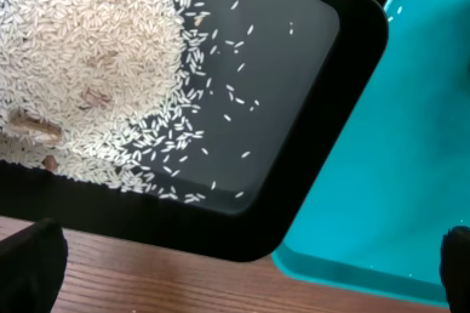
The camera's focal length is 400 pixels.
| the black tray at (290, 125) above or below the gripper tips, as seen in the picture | above |
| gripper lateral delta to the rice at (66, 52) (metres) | 0.11 to the left |
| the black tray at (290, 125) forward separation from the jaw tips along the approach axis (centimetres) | 18 |
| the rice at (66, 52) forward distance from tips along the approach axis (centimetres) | 14 |
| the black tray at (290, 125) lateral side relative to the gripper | right |
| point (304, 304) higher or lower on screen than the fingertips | lower |
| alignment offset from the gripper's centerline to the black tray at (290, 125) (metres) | 0.02 to the right, then 0.07 down |
